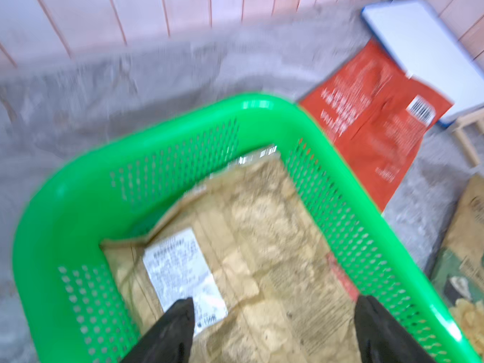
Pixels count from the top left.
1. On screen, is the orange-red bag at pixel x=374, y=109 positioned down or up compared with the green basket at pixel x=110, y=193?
Up
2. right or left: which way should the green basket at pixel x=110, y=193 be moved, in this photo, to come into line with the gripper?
Right
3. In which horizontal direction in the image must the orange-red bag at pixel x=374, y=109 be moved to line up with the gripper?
Left
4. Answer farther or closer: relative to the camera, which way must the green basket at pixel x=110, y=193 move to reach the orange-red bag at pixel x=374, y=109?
Farther
